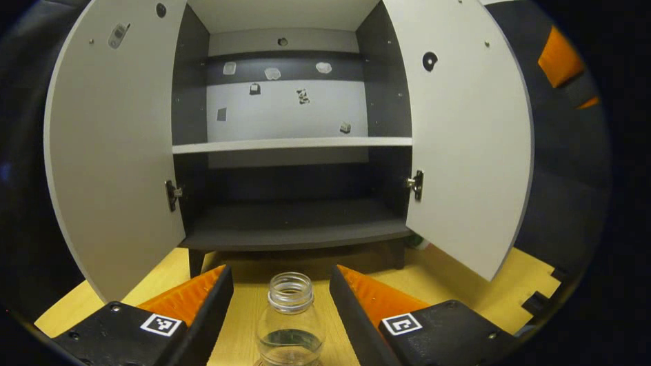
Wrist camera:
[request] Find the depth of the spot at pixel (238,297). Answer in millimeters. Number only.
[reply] 361
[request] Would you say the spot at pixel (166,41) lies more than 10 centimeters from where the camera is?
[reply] yes
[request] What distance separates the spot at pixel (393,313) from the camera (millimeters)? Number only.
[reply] 88
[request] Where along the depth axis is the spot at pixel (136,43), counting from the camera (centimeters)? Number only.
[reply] 15.1
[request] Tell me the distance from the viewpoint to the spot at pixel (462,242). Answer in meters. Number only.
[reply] 0.283
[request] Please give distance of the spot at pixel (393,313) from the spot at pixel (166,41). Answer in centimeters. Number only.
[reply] 48.4
